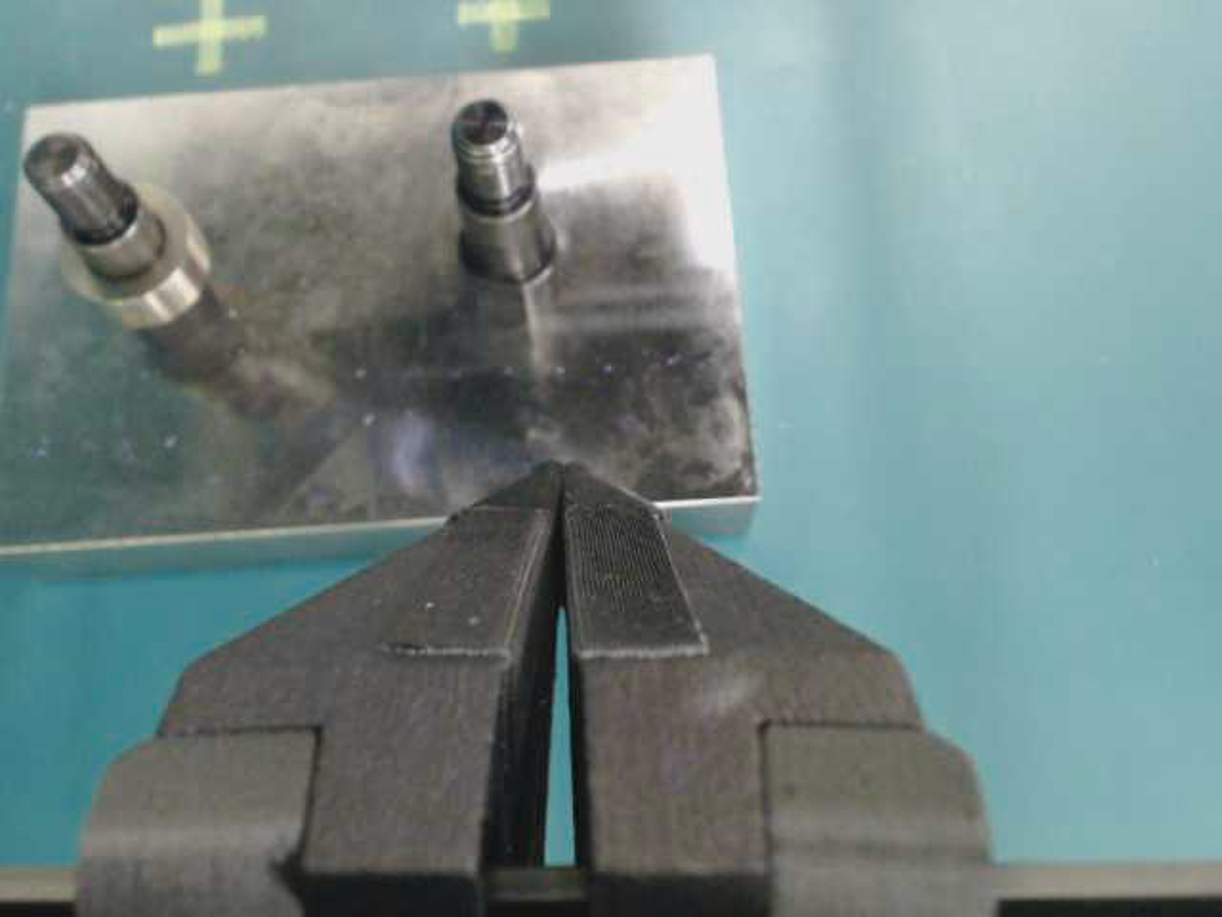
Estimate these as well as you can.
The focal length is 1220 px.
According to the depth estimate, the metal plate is 9.3 inches from the camera.
